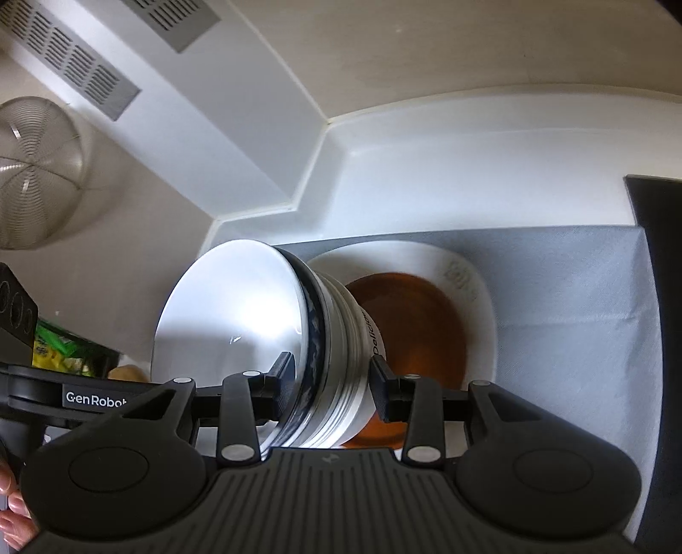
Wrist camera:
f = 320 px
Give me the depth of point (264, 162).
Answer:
Its depth is about 0.310 m.
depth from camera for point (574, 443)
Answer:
Maybe 0.050 m.
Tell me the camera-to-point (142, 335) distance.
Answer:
Somewhere near 0.340 m.
